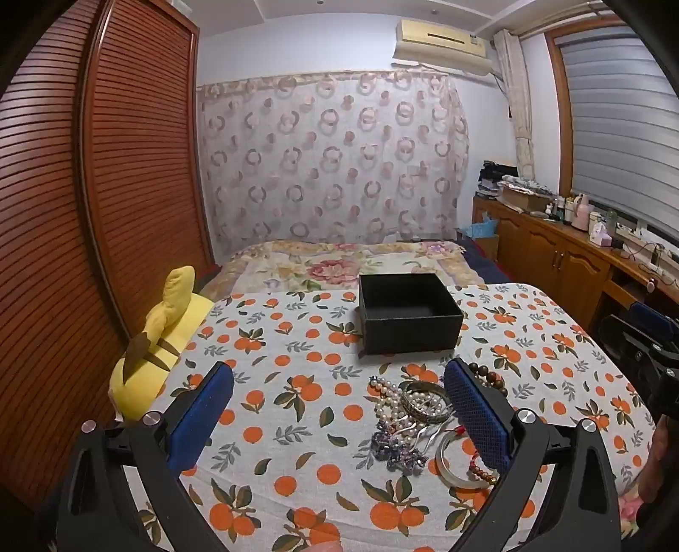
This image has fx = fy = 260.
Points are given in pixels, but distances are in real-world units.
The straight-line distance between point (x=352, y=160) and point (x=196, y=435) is 2.21 m.
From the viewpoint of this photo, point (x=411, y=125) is 1.83 m away.
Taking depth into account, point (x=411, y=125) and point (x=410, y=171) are 0.42 m apart.
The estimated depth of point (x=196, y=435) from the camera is 0.07 m.
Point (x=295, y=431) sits 0.24 m from the camera.
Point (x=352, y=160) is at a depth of 1.97 m.
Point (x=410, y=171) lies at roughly 2.02 m from the camera.
